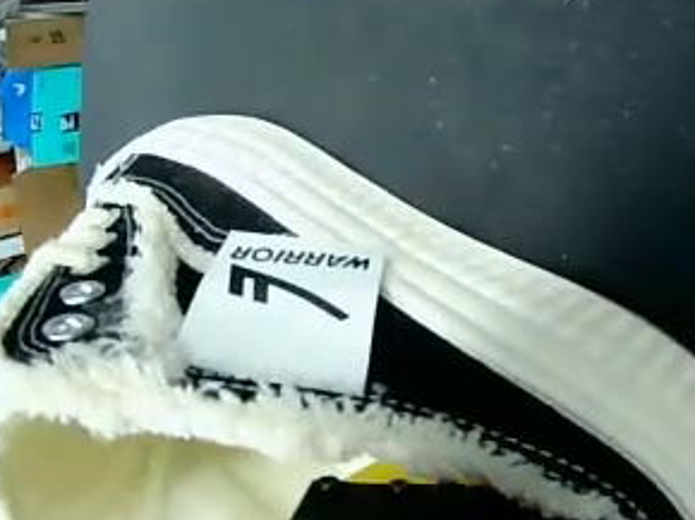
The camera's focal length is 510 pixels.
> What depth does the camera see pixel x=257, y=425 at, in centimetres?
6.9 centimetres
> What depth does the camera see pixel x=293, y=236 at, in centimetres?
10.9 centimetres
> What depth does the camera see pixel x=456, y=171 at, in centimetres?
11.5 centimetres
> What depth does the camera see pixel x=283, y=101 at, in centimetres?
16.2 centimetres
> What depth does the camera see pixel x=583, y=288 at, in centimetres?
9.4 centimetres
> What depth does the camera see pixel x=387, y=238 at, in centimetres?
10.9 centimetres
